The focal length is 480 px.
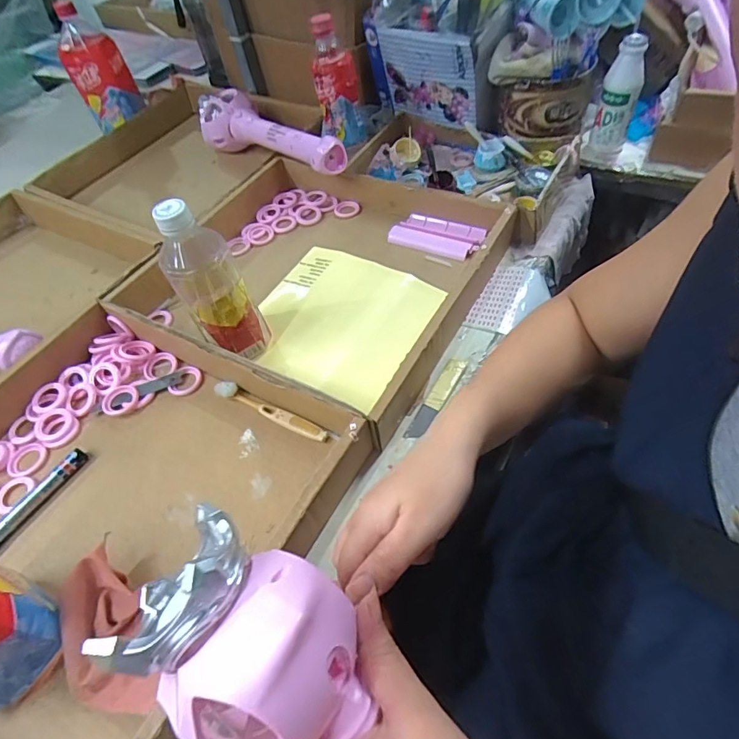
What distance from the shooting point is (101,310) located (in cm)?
56.2

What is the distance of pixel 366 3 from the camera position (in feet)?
2.26

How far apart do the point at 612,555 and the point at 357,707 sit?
216mm

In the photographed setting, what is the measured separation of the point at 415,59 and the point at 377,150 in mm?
138

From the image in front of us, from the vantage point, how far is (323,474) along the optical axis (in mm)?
386

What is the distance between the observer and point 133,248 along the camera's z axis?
643mm

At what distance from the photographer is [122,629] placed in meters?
0.37

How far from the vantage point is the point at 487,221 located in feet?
1.99

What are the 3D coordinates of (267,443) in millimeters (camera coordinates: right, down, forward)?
(-100, 73, 472)

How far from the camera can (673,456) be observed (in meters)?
0.26

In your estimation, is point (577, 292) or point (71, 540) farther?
point (71, 540)

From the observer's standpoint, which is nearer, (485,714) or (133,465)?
(485,714)

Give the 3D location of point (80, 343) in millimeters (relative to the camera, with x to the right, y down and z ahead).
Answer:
(-330, -30, 553)

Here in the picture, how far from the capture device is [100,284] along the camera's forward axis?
2.145 feet

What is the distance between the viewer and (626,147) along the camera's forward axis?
69.8cm

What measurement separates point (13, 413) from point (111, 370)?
4.15 inches

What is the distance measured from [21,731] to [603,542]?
1.468 ft

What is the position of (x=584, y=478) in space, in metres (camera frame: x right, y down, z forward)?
(0.201, 0.102, 0.445)

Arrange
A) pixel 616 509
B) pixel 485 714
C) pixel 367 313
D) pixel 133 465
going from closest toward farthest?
1. pixel 616 509
2. pixel 485 714
3. pixel 133 465
4. pixel 367 313

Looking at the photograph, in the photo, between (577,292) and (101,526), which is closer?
(577,292)

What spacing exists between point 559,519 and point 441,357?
0.647ft

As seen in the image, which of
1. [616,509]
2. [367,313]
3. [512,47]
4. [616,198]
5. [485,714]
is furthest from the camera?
[616,198]

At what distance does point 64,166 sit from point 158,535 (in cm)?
66.0
